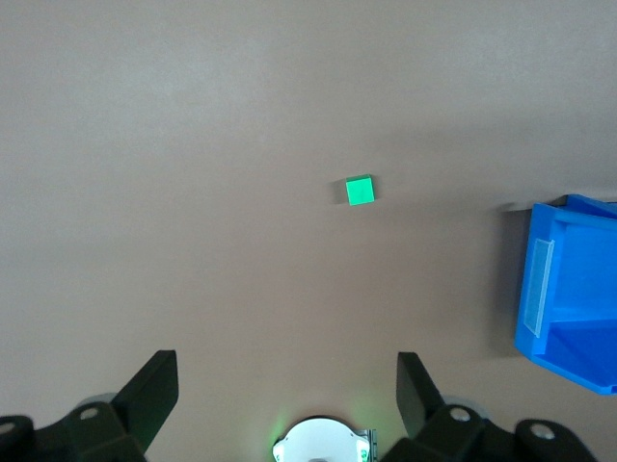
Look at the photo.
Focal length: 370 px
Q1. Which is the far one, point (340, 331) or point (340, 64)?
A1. point (340, 331)

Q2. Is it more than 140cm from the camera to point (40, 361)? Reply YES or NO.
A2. NO

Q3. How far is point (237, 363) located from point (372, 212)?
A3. 36.0cm

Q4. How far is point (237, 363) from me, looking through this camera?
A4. 66.7cm

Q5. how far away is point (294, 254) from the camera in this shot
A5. 60.5cm

